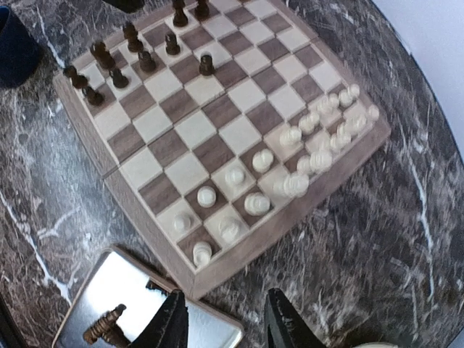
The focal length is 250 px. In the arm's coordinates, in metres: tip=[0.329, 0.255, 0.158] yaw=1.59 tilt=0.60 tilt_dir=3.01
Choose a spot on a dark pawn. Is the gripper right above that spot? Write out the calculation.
Dark pawn: at (119, 80)
Spot straight below the gripper: (213, 253)
Offset right in the picture ≈ -0.093 m
Offset up in the picture ≈ 0.162 m
Picture right, in the arm's axes = (cos(yaw), sin(yaw)) = (cos(1.59), sin(1.59)) = (-0.019, 1.000)
Picture up, in the arm's axes = (-sin(yaw), cos(yaw)) = (-1.000, -0.019)
Move = offset right · picture right + offset up · picture up = -0.093 · (-0.019, 1.000) + 0.162 · (-1.000, -0.019) = (-0.160, -0.096) m
Target = tip + move = (0.329, 0.255) + (-0.160, -0.096) = (0.169, 0.159) m
Distance to move = √((-0.160)² + (-0.096)²) = 0.187 m
Lined up (within 0.02 m)? 0.187 ≥ 0.02, so no
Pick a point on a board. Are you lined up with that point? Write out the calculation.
Board: at (164, 137)
Spot straight below the gripper: (213, 253)
Offset right in the picture ≈ -0.045 m
Offset up in the picture ≈ 0.105 m
Picture right, in the arm's axes = (cos(yaw), sin(yaw)) = (cos(1.59), sin(1.59)) = (-0.019, 1.000)
Picture up, in the arm's axes = (-sin(yaw), cos(yaw)) = (-1.000, -0.019)
Move = offset right · picture right + offset up · picture up = -0.045 · (-0.019, 1.000) + 0.105 · (-1.000, -0.019) = (-0.104, -0.047) m
Target = tip + move = (0.329, 0.255) + (-0.104, -0.047) = (0.225, 0.208) m
Distance to move = √((-0.104)² + (-0.047)²) = 0.114 m
Lined up (within 0.02 m)? 0.114 ≥ 0.02, so no
